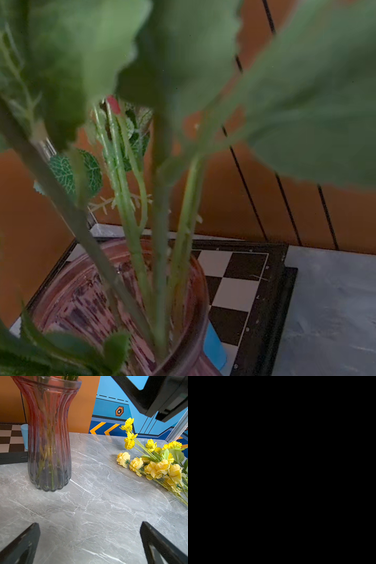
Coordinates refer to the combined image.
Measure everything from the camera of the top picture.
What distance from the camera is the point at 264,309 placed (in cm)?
37.2

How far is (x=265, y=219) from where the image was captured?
1.629 feet

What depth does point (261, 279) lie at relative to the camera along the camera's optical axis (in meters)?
0.40

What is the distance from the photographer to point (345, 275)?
425 mm

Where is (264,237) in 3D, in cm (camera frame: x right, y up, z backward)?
(8.6, -6.0, -51.6)

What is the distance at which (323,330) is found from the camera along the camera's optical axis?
1.254 ft

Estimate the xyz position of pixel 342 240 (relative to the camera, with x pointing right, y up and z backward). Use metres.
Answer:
(0.151, -0.054, -0.468)

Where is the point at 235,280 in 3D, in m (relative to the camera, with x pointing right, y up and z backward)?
(0.042, -0.089, -0.404)

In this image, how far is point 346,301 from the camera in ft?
1.32

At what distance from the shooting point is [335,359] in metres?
0.36

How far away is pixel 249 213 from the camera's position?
0.50 m

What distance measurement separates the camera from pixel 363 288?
0.41 meters
